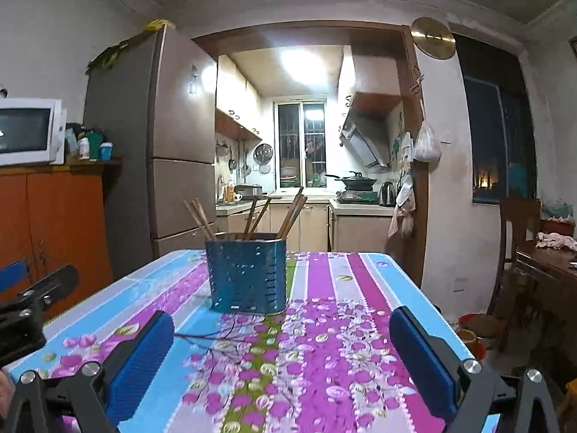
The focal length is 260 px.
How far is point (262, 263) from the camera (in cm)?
44.7
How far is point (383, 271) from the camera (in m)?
0.68
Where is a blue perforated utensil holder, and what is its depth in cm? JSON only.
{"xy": [246, 270], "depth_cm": 45.3}
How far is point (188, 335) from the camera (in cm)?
39.5
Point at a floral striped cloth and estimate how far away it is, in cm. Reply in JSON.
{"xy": [300, 405], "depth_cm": 25.3}
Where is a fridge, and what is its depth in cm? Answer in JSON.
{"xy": [151, 105], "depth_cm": 93.3}
